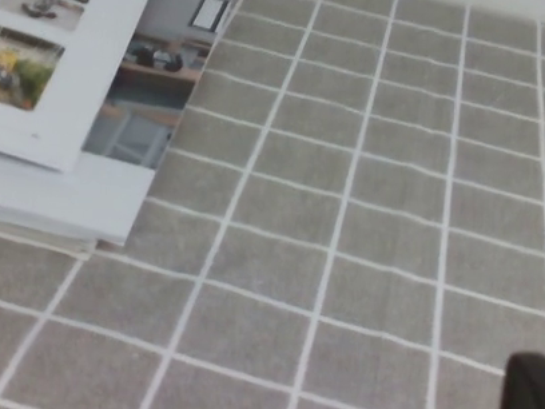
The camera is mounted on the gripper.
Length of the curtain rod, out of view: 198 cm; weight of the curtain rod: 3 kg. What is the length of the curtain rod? 198 cm
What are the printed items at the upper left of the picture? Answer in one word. Magazines
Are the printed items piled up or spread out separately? Piled up in a stack
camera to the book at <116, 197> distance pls ~33.7 centimetres
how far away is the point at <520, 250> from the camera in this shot ~38.7 centimetres
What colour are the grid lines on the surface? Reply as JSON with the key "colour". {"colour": "white"}
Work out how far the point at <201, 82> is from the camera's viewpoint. ~44.3 centimetres
